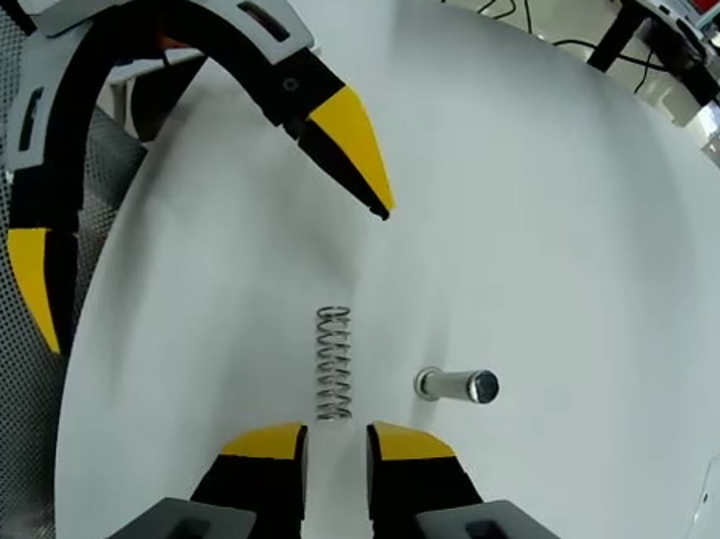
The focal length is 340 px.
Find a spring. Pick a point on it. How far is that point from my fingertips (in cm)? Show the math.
Where the fingertips would meet: pixel (335, 435), depth: about 12.5 cm
Spring: pixel (332, 317), depth: about 16.0 cm
Forward = object depth - fingertip depth = 16.0 - 12.5 = 3.5 cm
Right of the fingertips: about -0.1 cm
Down from the fingertips: about -4.4 cm
Straight-line distance = sqrt(forward^2 + right^2 + down^2) = sqrt(3.5^2 + (-0.1)^2 + (-4.4)^2) = 5.6 cm
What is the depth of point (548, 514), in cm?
12.7
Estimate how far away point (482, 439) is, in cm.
14.3
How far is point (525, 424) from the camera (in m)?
0.144
